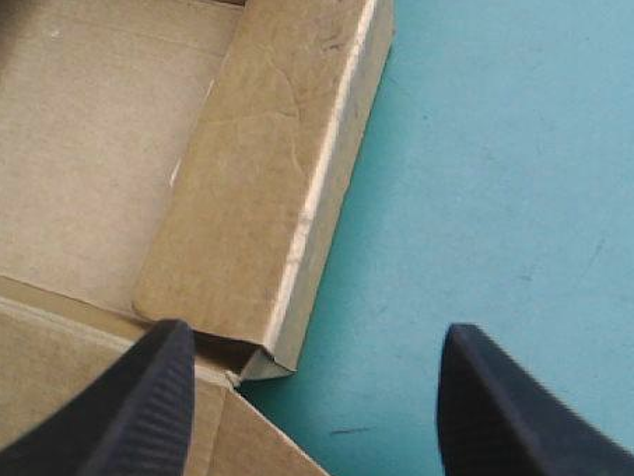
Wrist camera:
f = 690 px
(1) What's the depth to the spot at (587, 471)? Measure in cm. Answer in JSON.
Solution: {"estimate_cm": 8}
(2) Which is nearer to us in this shot, the spot at (55, 437) or the spot at (633, 108)? Answer in JSON.
Solution: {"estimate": "spot at (55, 437)"}
(3) How much extra depth does the spot at (420, 79) have over the spot at (329, 199)? Measure in cm. Answer in JSON.
Solution: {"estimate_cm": 9}
